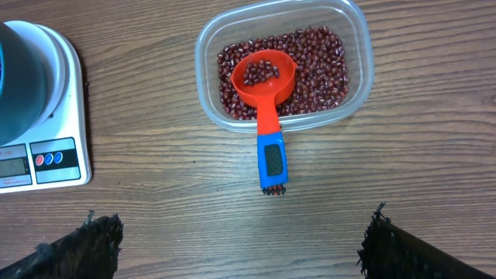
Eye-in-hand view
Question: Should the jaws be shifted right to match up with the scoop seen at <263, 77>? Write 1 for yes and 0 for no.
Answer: 1

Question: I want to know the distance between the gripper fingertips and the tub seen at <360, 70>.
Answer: 18.9 centimetres

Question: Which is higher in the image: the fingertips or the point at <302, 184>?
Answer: the point at <302, 184>

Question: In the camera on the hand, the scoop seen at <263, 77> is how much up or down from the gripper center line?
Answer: up by 1.7 centimetres

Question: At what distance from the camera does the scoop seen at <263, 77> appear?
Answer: 27.6 centimetres

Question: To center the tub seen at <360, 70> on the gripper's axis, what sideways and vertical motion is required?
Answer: right by 10.1 centimetres, up by 3.4 centimetres

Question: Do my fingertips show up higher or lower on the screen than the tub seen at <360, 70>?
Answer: lower

